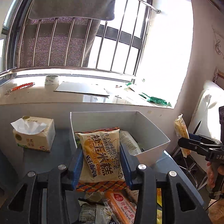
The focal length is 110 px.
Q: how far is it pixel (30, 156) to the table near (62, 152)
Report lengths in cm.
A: 11.7 cm
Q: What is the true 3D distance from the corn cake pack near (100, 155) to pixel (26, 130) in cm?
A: 27.5 cm
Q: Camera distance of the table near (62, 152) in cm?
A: 30.7 cm
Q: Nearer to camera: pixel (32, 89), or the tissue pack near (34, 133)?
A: The tissue pack near (34, 133)
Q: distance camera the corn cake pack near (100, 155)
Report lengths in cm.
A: 10.5 cm
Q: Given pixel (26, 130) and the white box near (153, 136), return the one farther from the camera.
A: The white box near (153, 136)
